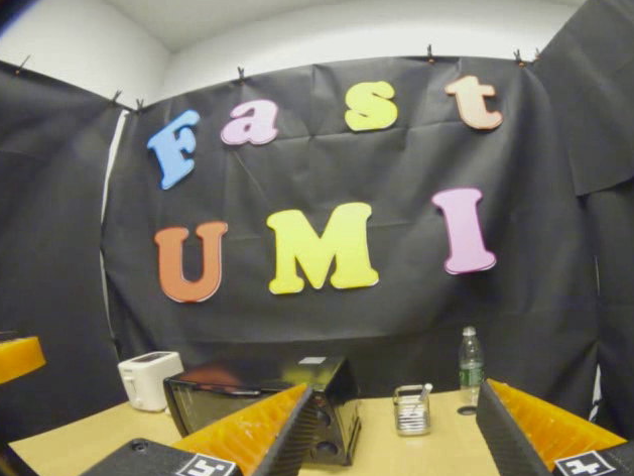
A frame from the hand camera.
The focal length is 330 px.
Q1. What's the camera depth reading for the bottle at pixel 467,364? Answer in cm.
A1. 66.3 cm

Q2. Need the closer of the oven at pixel 214,408 and the small metal holder at pixel 410,409 to the camera.
A2. the oven

Q3. nearer the camera? the surface at 323,390 or the surface at 500,217
A3. the surface at 323,390

Q4. the depth at the surface at 123,223? Answer in cm.
A4. 117.9 cm

Q5. Of the surface at 474,440 and the surface at 346,72, which is a longer way from the camera?
A5. the surface at 346,72

Q6. Between the surface at 328,277 and the surface at 151,134, which is further from where the shot was taken?
A6. the surface at 151,134

